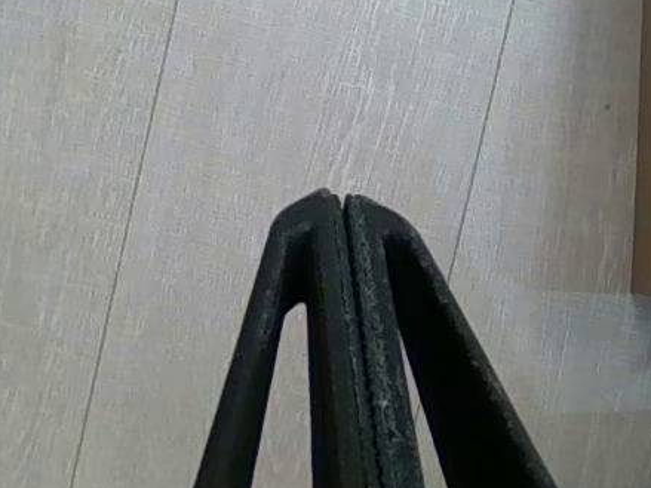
Query: Depth to the spot at [561, 55], please.
1. 42.4 inches
2. 67.6 inches
3. 26.5 inches
Result: 3
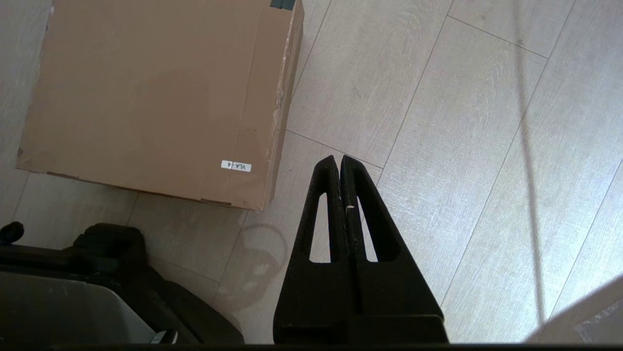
Query: Depth to the spot at [99, 173], please.
1. 17.3 inches
2. 8.5 inches
3. 35.4 inches
Result: 1
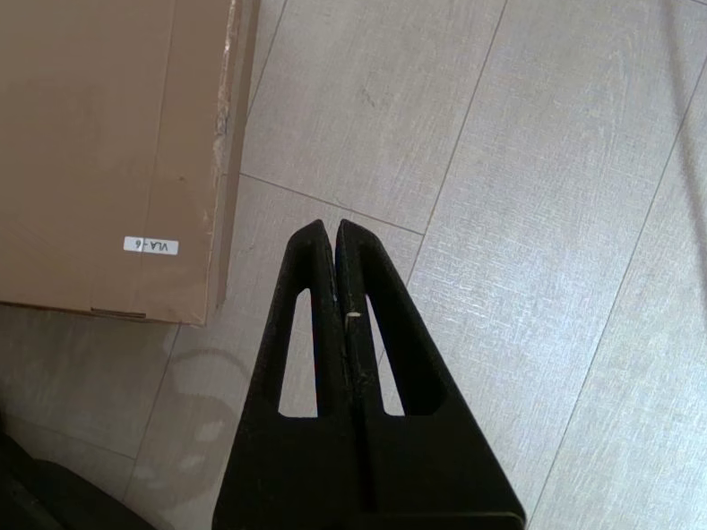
Query: Depth to the spot at [659, 120], please.
1. 26.4 inches
2. 40.0 inches
Result: 1
